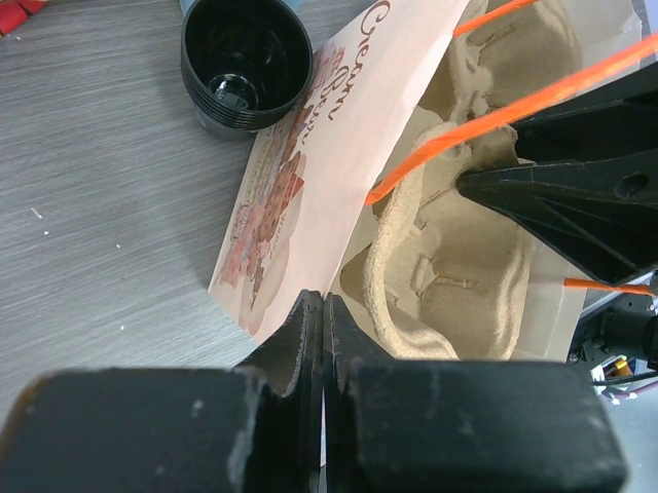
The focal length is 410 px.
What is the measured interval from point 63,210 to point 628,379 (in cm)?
74.6

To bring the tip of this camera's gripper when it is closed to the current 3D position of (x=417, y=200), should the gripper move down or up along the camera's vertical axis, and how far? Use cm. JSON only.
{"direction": "up", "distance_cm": 3.7}

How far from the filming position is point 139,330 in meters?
0.363

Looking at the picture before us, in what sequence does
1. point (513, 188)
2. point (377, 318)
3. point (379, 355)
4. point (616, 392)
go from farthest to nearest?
point (616, 392), point (513, 188), point (377, 318), point (379, 355)

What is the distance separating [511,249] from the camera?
201mm

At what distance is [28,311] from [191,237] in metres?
0.145

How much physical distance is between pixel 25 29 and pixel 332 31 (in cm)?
27.8

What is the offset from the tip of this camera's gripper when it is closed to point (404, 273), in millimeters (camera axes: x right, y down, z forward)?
(43, -5, 65)

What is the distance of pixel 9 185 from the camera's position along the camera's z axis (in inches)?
12.91

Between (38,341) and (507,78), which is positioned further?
(38,341)

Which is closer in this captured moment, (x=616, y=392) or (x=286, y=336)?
(x=286, y=336)

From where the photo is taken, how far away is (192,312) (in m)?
0.380

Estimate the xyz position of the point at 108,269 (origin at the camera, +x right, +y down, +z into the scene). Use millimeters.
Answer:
(-196, 18, 354)

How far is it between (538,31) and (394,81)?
4.73 inches

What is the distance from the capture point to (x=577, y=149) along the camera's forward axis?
0.600 ft

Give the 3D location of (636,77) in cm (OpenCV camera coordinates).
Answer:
(11.2, -6.3, 14.6)

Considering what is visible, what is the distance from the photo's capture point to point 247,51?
1.080 ft

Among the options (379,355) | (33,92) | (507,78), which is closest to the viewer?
(379,355)

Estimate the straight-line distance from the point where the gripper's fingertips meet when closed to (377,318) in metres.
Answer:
0.023

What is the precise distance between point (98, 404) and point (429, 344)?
15.5 cm

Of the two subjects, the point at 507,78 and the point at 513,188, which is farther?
the point at 507,78

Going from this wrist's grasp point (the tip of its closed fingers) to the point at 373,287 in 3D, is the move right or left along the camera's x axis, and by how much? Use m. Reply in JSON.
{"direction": "right", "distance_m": 0.019}

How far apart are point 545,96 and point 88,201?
356mm

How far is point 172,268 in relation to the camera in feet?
1.225

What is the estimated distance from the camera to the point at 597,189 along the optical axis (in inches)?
5.38

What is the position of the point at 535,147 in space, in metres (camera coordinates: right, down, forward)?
(0.100, -0.049, 0.195)

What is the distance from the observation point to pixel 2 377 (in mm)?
327
